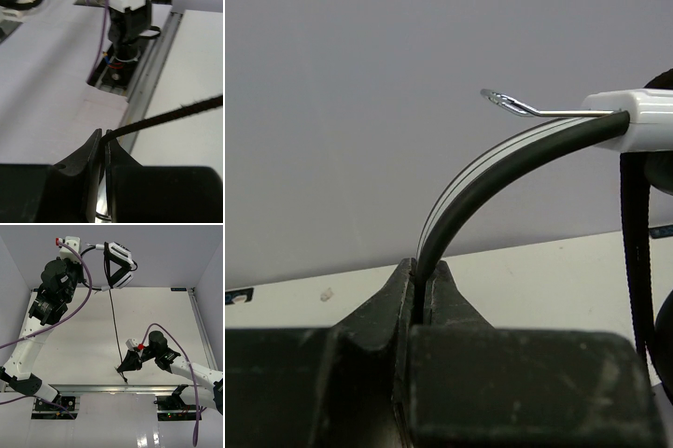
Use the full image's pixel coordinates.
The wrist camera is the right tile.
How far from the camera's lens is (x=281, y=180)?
58.4 centimetres

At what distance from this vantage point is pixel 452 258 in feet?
2.613

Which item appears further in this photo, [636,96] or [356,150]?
[356,150]

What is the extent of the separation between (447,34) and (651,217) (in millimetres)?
622

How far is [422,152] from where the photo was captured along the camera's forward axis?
0.595m

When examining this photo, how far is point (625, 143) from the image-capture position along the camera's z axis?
0.110 meters

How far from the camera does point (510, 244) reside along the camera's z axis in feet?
2.668

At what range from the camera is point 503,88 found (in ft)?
1.767

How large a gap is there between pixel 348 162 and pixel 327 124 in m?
0.074

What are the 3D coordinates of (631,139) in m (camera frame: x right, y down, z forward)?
(0.054, -0.025, 0.109)

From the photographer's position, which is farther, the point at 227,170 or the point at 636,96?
the point at 227,170

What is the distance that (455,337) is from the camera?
0.034m

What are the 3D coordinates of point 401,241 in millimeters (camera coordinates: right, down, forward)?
(-98, 35, 742)

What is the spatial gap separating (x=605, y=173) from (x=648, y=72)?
195 mm

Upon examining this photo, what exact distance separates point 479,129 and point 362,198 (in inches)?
9.16

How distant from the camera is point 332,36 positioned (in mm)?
445

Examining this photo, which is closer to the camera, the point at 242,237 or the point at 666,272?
the point at 242,237

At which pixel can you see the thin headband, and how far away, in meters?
[469, 187], 0.114 meters
